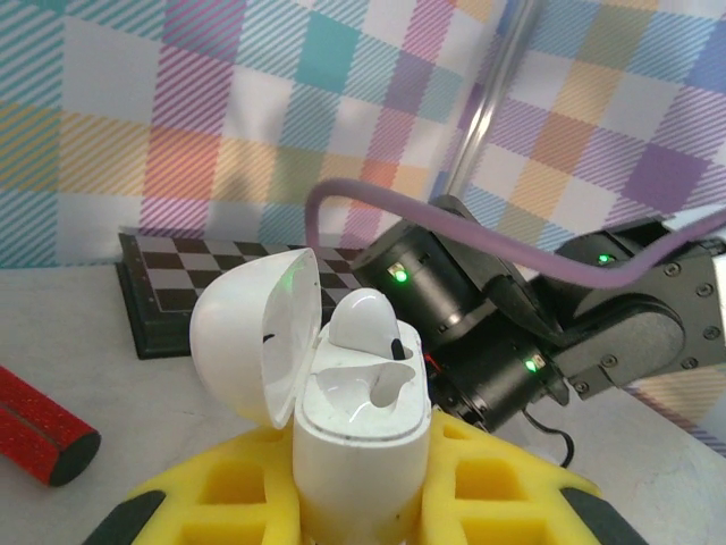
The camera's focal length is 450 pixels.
(1) Along the viewing direction, how far away is the charging case in cm? Round it. Don't use digits.
Solution: Six centimetres.
(2) How far is the white earbud from me, looking through this camera in cm? Round it. Don't use digits.
Solution: Eight centimetres.
